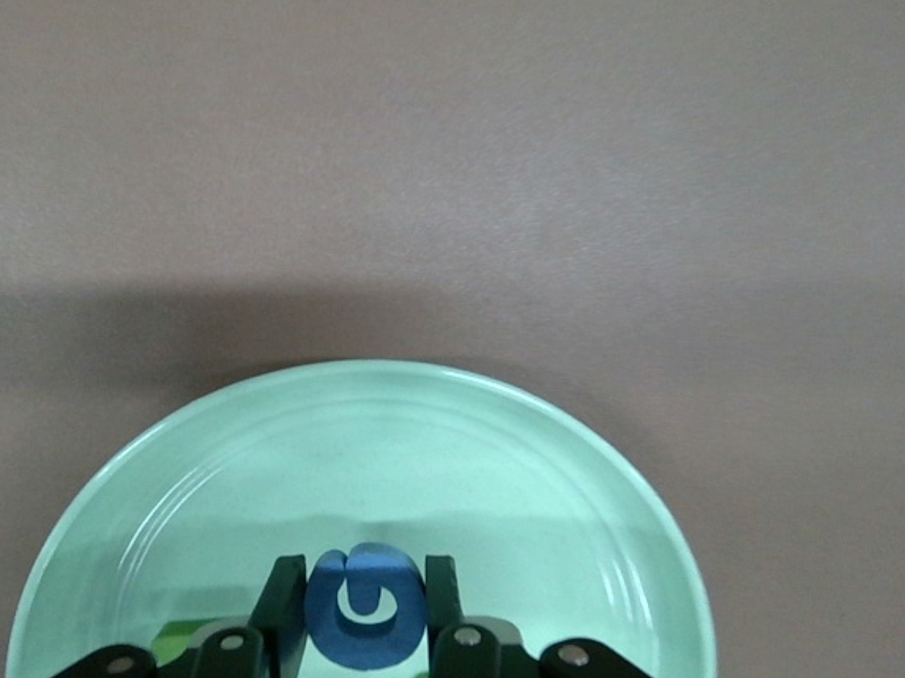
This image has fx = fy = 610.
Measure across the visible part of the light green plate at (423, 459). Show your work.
Physical size: about 16.8 cm
Edges: (55, 527), (681, 539)
Size in pixels = sqrt((681 - 55)^2 + (539 - 527)^2) = 626 px
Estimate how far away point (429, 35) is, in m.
0.171
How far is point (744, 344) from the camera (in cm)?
18.8
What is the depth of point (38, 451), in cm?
18.2
